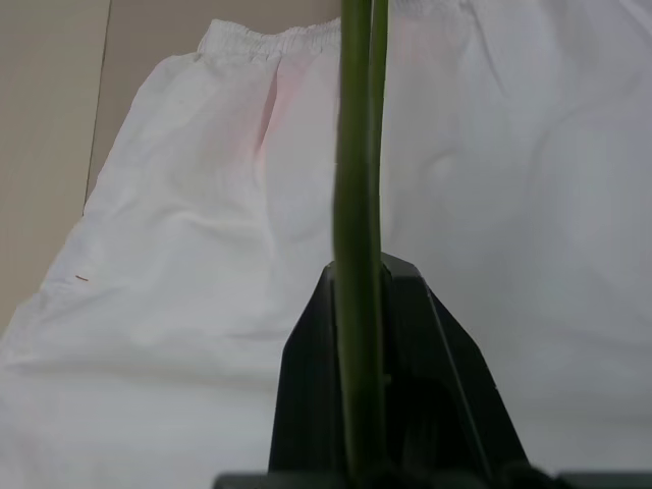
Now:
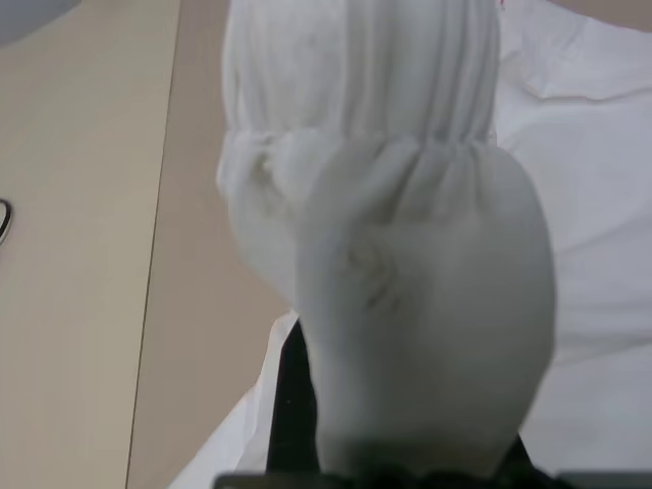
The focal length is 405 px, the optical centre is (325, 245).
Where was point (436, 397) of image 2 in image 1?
out of view
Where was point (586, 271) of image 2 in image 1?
[526, 287]
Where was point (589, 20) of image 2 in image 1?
out of view
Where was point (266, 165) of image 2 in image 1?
moved
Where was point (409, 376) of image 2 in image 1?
out of view
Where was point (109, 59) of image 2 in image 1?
[43, 18]
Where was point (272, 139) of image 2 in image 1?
moved
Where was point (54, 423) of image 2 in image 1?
out of view
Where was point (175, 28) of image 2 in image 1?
out of view
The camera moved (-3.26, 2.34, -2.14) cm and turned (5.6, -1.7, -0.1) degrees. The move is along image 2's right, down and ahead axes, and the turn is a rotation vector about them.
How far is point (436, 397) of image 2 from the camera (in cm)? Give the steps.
Same point in image 1: out of view, so can't triangulate
Estimated depth ~ 6.5 cm
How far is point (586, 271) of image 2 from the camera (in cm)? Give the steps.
Same point in image 1: (526, 287)
Lens distortion: small
Corrected for the turn = (526, 287) rotated by (-5.6, 1.7, 0.1) degrees = (544, 329)
Parallax in y = 329 - 271 = 58 px
Pixels from centre = 329 - 245 = 84 px
Depth = (focal length * move down - pixels from centre * move ahead) / parallax = (405 * 2.34 - 84 * (-2.14)) / 58 = (947.7 - (-179.76)) / 58 = 1127.46 / 58 = 19.4 cm
